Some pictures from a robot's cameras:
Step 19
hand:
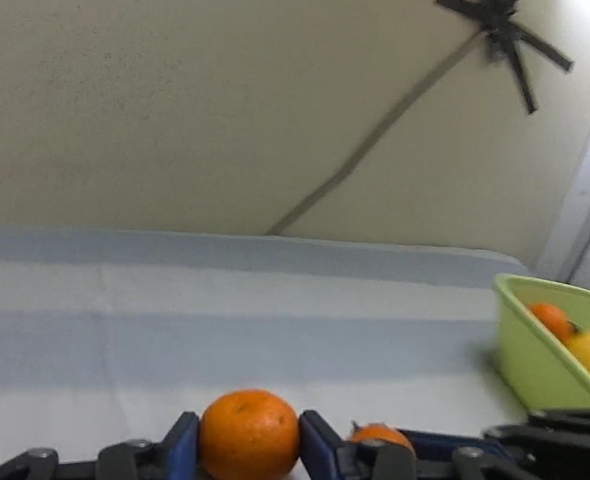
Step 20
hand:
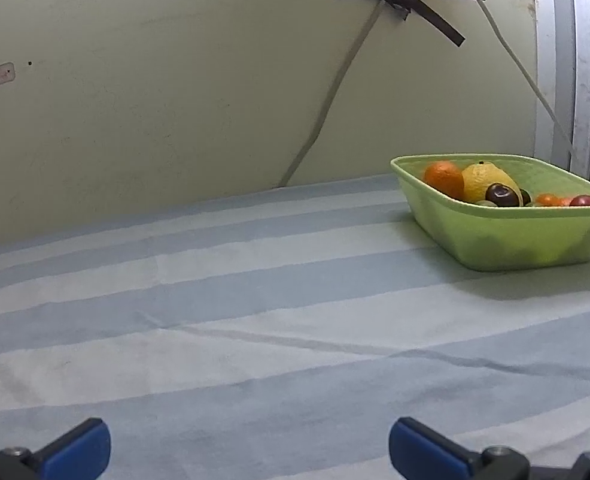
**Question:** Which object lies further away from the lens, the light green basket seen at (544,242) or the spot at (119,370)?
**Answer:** The light green basket seen at (544,242)

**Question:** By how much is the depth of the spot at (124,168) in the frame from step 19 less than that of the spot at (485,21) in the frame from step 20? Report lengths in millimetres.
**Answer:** 246 millimetres

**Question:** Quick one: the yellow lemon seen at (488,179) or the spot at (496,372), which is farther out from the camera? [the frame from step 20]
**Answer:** The yellow lemon seen at (488,179)

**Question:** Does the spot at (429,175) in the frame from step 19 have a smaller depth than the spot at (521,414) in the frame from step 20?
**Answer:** No

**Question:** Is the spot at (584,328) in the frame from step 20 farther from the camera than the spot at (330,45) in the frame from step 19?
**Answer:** No

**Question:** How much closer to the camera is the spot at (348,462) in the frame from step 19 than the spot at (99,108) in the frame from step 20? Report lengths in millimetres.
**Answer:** 389 millimetres

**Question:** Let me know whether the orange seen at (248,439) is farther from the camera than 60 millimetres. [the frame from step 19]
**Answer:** Yes

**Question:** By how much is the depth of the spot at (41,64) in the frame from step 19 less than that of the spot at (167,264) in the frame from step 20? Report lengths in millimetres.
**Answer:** 100 millimetres

